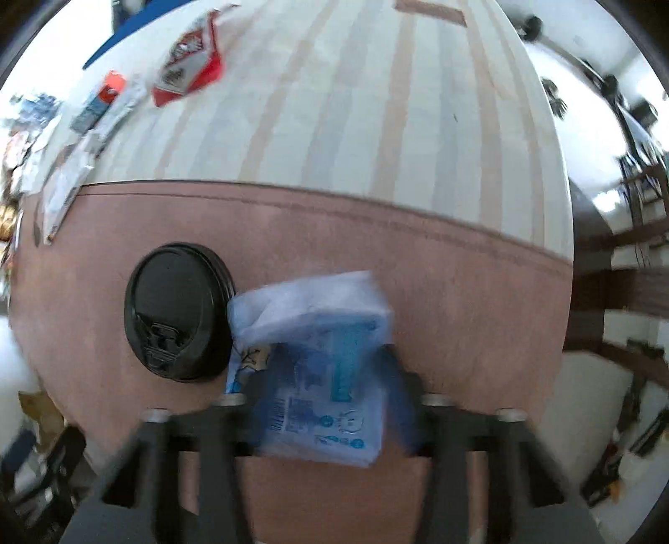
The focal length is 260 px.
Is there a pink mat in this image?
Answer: Yes
